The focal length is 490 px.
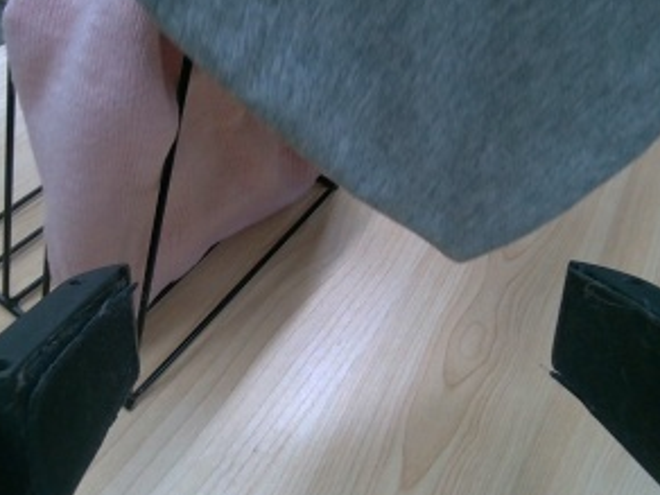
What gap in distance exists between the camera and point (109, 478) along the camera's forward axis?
0.208 m

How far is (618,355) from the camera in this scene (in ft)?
0.278

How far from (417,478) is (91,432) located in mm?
182

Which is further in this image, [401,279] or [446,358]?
[401,279]

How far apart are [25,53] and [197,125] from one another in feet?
0.235

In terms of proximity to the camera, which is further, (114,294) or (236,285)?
(236,285)

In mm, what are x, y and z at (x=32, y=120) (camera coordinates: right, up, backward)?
(-103, 44, -163)

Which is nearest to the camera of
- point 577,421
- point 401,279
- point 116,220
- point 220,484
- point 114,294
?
point 114,294

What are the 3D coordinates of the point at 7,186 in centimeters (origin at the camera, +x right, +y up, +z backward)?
(-16.0, 3.0, -23.1)

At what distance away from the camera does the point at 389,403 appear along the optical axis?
0.243 m

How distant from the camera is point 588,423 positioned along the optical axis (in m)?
0.246

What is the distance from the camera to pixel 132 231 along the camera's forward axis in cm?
18.6

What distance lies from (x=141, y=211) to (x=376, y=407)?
0.145 m

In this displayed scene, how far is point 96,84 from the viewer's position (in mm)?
146

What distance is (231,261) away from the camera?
290 mm

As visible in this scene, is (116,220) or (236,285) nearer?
(116,220)

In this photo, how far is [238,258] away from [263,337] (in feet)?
0.183

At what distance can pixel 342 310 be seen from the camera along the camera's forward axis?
0.902ft

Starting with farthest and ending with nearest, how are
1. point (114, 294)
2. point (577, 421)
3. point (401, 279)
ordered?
1. point (401, 279)
2. point (577, 421)
3. point (114, 294)

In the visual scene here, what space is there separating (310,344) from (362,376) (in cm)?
3.2

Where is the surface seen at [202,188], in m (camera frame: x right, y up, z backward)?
(-0.063, 0.029, -0.239)

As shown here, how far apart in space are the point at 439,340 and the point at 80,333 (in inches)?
8.75

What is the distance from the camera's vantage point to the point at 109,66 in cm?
14.5
